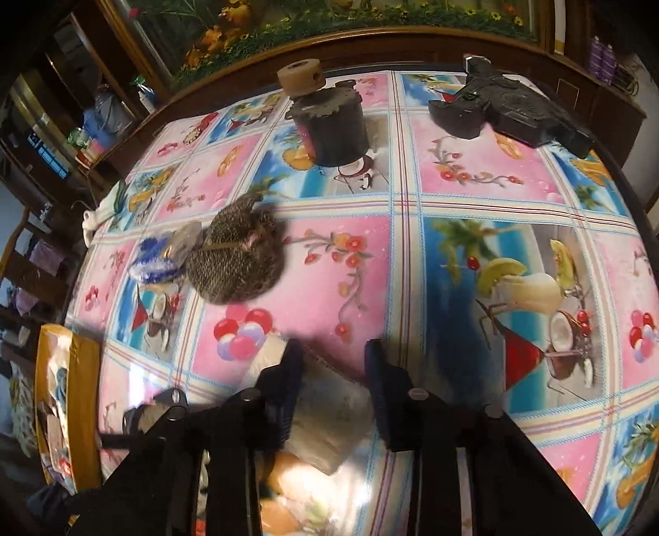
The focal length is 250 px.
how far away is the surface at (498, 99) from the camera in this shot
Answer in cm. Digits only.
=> 15.9
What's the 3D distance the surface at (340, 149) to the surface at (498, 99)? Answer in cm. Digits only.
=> 17.4
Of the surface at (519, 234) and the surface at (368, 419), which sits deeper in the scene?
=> surface at (519, 234)
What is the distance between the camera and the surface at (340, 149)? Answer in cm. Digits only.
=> 18.4
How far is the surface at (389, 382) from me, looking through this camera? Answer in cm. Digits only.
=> 9.0
